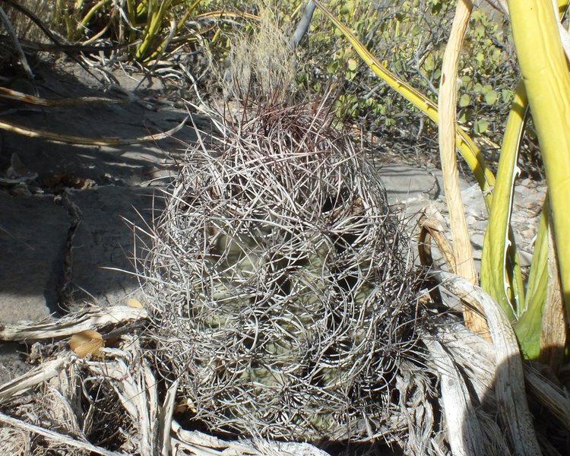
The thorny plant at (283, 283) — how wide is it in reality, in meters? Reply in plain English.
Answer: Around 0.186 metres across.
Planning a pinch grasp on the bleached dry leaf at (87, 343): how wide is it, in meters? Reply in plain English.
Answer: My estimate is 0.016 metres.
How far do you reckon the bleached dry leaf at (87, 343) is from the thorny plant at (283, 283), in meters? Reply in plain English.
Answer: Roughly 0.146 metres.
